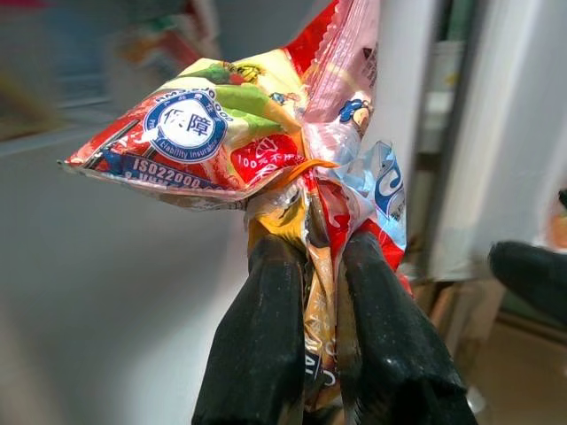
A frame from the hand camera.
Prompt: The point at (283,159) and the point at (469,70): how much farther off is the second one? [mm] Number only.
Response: 208

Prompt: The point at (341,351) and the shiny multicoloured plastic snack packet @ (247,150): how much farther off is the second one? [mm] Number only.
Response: 22

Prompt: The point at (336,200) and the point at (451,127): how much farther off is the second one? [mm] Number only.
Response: 240

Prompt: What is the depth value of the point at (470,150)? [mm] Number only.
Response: 332

